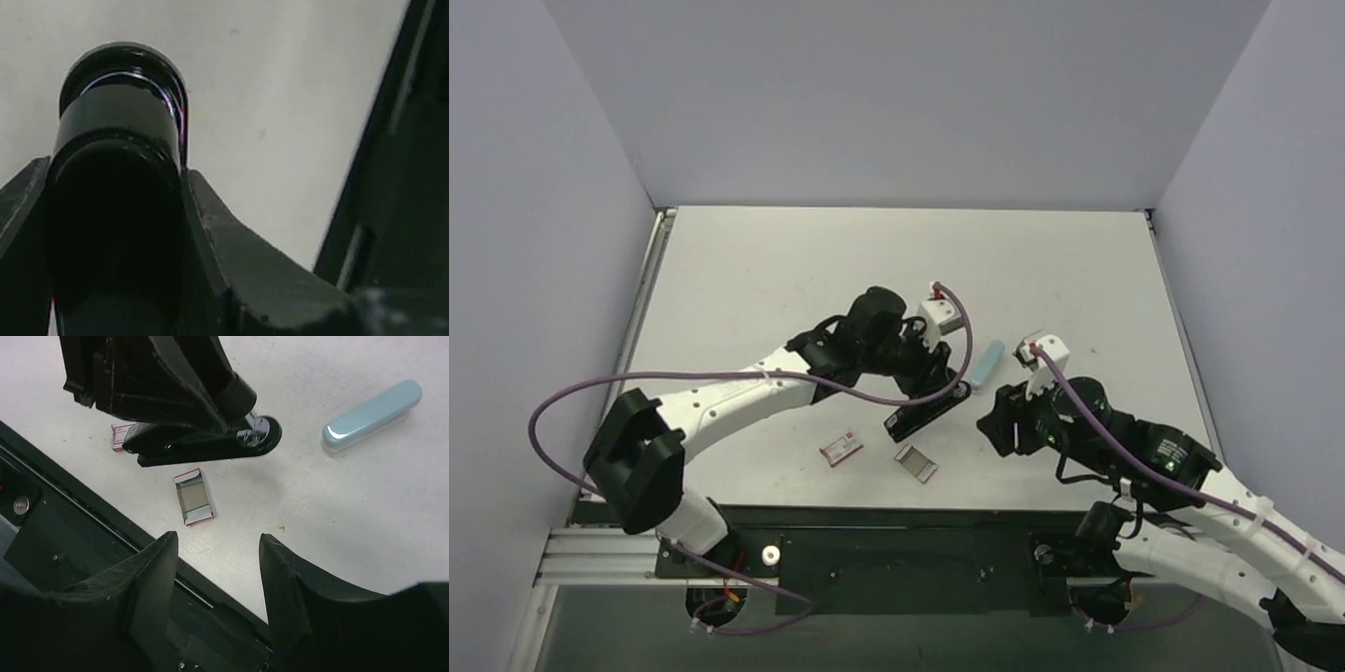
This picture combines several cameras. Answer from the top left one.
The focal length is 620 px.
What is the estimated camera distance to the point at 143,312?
0.131 m

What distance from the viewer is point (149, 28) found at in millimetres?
316

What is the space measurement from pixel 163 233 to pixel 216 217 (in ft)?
0.061

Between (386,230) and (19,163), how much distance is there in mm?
211

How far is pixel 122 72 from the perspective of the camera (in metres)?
0.159

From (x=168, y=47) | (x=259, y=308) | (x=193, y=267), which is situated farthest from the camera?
(x=168, y=47)

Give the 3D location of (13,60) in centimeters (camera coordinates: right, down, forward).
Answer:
(-10.3, -5.3, 28.8)

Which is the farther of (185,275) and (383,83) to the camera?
(383,83)

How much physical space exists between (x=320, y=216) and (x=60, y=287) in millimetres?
244

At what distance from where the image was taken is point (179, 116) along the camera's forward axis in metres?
0.169

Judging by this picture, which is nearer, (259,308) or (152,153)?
(259,308)

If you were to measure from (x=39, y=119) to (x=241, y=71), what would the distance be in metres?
0.113

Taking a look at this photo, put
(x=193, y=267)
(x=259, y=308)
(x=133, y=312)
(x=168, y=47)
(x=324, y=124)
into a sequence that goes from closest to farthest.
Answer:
(x=259, y=308) → (x=193, y=267) → (x=133, y=312) → (x=168, y=47) → (x=324, y=124)

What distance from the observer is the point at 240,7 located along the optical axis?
0.337 meters

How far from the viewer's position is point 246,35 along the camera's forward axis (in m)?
0.338

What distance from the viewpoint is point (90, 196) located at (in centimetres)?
11.9

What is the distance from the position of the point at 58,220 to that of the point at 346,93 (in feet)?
0.883

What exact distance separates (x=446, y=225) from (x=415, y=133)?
5.7 centimetres

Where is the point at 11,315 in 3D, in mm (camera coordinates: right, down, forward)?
(-35, 24, 98)

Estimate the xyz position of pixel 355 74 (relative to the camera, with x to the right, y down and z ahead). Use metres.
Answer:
(0.075, -0.055, 0.366)

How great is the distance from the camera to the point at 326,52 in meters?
0.358

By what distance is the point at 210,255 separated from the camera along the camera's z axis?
0.094 m
